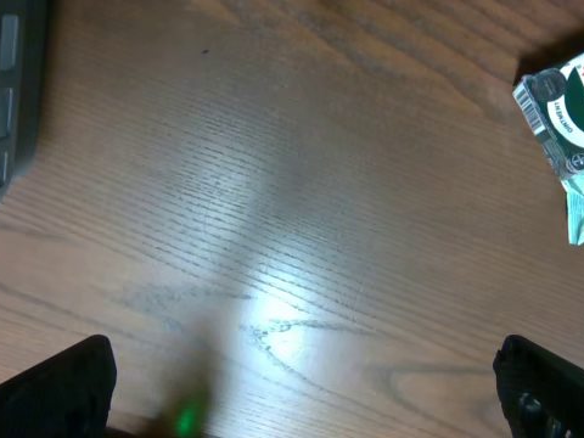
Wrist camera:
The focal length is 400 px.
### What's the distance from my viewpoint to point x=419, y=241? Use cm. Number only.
28.2

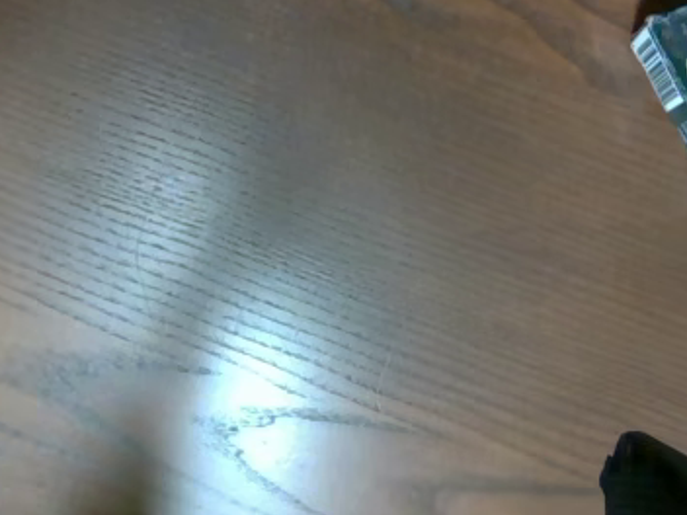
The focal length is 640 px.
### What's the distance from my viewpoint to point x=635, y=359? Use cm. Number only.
31.2

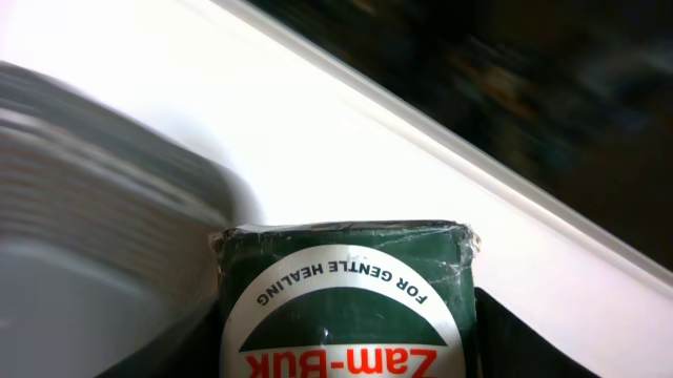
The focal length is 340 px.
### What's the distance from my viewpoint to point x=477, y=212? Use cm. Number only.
53.3

